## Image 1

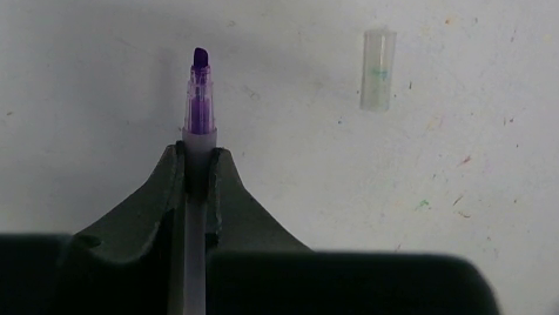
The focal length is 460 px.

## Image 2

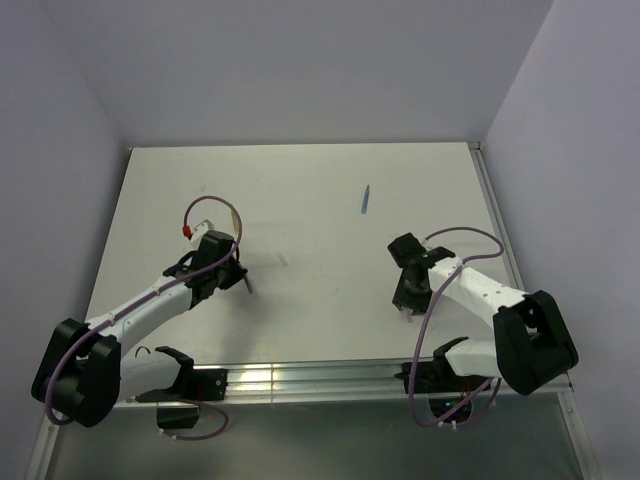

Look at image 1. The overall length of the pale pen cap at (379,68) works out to 0.04 metres.
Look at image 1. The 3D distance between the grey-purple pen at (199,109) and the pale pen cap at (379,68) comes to 0.12 metres.
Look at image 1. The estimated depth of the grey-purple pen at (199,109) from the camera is 0.14 metres.
